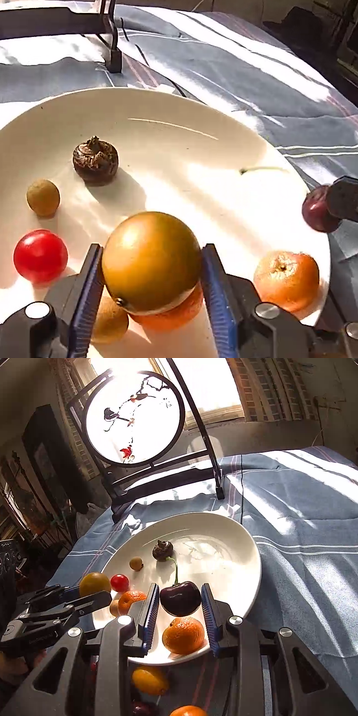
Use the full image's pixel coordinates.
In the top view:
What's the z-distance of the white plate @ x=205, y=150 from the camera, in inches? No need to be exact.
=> 11 in
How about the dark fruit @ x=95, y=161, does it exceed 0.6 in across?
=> yes
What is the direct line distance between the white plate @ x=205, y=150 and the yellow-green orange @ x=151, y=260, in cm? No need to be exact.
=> 19 cm
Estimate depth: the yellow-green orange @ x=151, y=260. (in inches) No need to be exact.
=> 4 in
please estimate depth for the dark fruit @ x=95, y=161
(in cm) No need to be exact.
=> 22 cm
